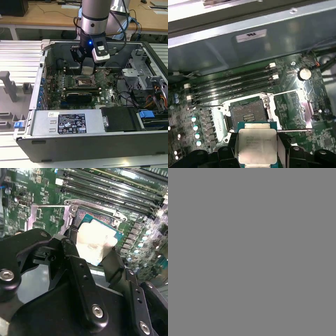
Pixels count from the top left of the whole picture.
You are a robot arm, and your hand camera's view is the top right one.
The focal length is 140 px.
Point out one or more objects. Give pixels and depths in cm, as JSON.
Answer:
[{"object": "open socket", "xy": [246, 113], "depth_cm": 23.6}, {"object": "chip", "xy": [256, 145], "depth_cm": 15.2}]

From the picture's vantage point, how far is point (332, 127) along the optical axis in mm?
239

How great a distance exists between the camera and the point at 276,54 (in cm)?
23.8

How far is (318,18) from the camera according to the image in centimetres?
12.0

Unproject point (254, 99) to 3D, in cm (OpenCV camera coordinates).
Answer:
(0.5, 2.7, 24.1)

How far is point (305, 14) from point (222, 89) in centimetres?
17.9

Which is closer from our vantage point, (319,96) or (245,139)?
(245,139)

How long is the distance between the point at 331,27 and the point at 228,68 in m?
0.162

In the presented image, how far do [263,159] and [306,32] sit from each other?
15.3 centimetres

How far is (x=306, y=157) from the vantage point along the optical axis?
10.9 centimetres

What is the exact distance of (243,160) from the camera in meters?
0.150

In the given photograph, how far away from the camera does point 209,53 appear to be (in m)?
0.155

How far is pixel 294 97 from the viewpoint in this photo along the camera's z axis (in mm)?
244

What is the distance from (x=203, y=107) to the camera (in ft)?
0.793

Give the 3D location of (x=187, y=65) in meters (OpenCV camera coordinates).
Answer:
(-0.087, -0.025, 0.186)

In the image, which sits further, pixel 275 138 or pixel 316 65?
pixel 316 65

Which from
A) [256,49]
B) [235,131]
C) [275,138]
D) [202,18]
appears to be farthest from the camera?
[235,131]

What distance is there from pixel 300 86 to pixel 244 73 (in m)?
0.100
